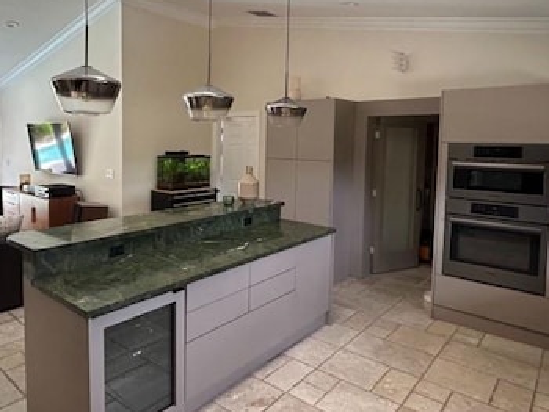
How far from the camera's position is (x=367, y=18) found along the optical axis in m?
4.66

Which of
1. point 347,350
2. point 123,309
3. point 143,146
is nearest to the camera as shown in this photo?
point 123,309

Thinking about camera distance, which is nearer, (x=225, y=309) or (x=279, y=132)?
(x=225, y=309)

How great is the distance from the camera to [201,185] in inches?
230

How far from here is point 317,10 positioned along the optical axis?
4.48 metres

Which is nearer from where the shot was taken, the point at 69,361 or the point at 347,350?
the point at 69,361

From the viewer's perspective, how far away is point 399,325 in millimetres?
4130

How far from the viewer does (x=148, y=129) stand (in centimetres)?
513

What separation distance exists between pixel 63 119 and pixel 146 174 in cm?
180

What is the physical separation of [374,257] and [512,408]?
2474mm

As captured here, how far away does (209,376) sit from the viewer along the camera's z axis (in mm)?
2678

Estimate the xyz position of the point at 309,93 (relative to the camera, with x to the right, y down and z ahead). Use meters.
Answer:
(0.39, -1.41, 5.25)

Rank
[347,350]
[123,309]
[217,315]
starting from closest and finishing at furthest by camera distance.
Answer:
1. [123,309]
2. [217,315]
3. [347,350]

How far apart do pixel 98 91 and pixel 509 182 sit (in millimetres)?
3344

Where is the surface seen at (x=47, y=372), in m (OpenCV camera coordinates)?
(-1.21, 0.88, 2.19)

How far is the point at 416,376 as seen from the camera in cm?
332

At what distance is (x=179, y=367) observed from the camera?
8.01 ft

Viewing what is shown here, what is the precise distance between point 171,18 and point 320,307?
154 inches

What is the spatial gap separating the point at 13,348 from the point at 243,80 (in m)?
4.08

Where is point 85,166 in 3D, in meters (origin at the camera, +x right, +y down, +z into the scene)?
(-2.63, -0.54, 5.50)

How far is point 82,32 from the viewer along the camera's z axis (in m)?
5.25

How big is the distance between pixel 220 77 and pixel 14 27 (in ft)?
9.19

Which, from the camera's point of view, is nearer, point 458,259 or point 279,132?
point 458,259
